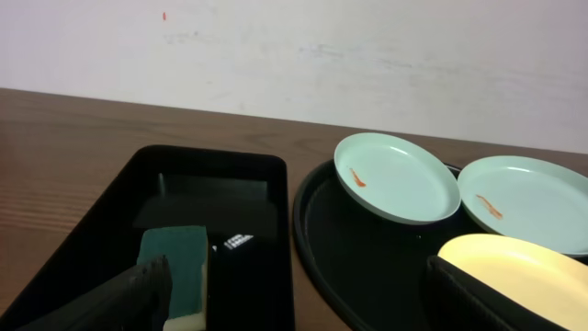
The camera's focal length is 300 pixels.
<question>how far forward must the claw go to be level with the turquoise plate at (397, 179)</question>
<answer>31.5 centimetres</answer>
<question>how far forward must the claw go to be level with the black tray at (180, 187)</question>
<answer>26.4 centimetres</answer>
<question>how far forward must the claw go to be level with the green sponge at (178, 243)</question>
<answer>14.1 centimetres</answer>
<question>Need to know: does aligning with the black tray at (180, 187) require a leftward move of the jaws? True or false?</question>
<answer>true</answer>
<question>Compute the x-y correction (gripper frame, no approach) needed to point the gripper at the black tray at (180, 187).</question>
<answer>15.0 centimetres left, 12.2 centimetres down</answer>
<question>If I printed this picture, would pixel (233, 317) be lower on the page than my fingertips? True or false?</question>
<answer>true</answer>
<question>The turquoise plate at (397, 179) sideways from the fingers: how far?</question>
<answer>14.9 centimetres right</answer>
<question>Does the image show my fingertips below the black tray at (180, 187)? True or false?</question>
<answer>true</answer>
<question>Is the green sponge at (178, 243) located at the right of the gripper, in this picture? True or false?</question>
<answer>false</answer>
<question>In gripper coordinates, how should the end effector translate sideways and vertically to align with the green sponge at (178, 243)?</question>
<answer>10.7 centimetres left, 11.0 centimetres down</answer>
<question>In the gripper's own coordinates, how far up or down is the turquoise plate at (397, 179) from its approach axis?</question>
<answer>13.9 centimetres down</answer>
